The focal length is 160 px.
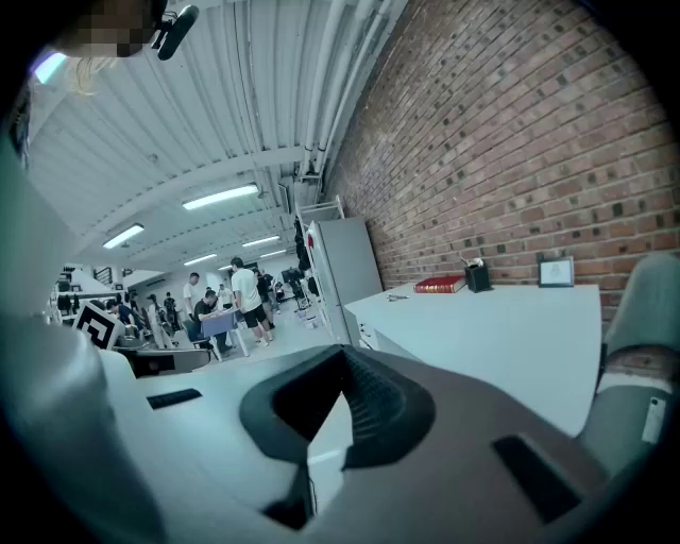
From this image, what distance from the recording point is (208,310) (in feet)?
8.06

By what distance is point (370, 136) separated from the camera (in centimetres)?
118.0

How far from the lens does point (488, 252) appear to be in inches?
24.34

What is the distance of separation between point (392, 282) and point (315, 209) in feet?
4.51

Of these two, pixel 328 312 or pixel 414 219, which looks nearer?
pixel 414 219

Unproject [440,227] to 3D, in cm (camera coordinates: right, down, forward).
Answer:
(60.7, -25.2, 86.6)

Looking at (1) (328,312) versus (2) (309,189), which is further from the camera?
(2) (309,189)

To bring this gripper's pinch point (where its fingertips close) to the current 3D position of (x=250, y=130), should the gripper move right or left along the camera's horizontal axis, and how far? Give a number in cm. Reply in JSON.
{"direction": "left", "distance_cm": 105.6}

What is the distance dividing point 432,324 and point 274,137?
8.373 ft

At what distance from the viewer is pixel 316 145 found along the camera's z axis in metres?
1.76

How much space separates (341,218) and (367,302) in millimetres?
1448

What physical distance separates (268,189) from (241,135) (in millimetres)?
1323

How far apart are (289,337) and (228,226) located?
125.04 inches

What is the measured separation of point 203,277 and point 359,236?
4694mm

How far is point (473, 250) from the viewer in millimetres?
697

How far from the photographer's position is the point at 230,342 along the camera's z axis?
281.4 cm

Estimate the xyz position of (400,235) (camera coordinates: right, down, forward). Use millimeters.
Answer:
(489, -280, 1257)

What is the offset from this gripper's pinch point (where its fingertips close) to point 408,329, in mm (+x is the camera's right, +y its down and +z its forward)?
(252, 166, 425)

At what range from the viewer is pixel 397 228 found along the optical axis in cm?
125.9

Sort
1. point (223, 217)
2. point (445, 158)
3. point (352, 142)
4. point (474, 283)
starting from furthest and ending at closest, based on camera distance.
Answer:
point (223, 217) → point (352, 142) → point (445, 158) → point (474, 283)

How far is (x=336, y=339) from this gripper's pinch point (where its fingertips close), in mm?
2008

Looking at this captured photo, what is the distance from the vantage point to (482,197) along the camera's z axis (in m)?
0.56

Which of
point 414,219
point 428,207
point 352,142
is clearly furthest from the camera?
point 352,142

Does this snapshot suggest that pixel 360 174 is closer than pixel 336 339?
Yes

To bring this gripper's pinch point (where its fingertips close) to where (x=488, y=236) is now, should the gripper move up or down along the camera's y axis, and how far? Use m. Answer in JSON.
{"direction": "up", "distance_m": 0.211}

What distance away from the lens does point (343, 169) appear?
1.89 metres

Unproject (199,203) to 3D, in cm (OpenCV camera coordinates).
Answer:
(-213.9, -99.7, 185.2)
